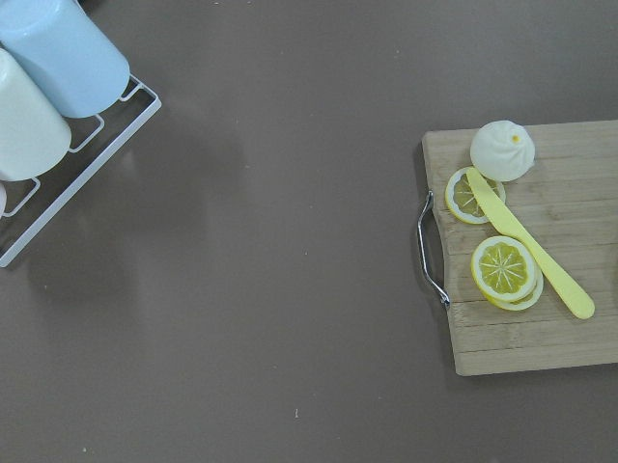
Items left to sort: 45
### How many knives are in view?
There is one knife.

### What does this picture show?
A grey surface seen from above, with a wooden board holding lemon slices, a yellow knife and a white bun-like item on the right, and a white rack with cups at the upper left.

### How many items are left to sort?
45 items

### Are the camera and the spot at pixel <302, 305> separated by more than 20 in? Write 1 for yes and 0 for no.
0

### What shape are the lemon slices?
Round

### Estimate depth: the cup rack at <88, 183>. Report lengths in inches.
I'd estimate 17.7 in.

